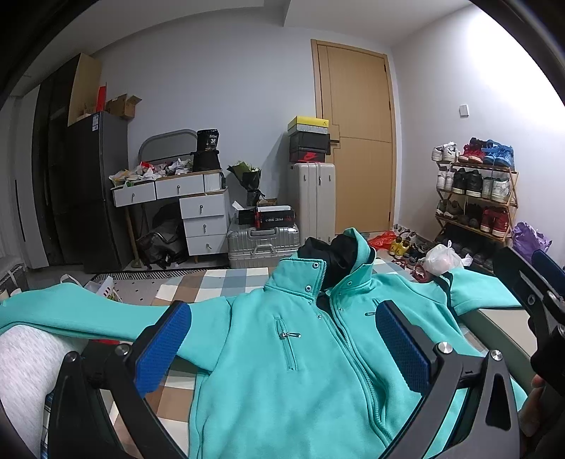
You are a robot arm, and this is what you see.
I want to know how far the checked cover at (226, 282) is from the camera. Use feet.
roughly 1.7 ft
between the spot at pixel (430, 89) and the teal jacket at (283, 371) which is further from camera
the spot at pixel (430, 89)
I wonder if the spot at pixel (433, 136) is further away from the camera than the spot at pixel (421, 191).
no
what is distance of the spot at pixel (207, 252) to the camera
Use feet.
roughly 5.1 ft
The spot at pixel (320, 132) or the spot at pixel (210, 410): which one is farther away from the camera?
the spot at pixel (320, 132)
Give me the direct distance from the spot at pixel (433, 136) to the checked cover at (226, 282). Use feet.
roughly 6.6 ft
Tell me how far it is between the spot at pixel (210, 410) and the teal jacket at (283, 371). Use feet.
roughly 0.4 ft
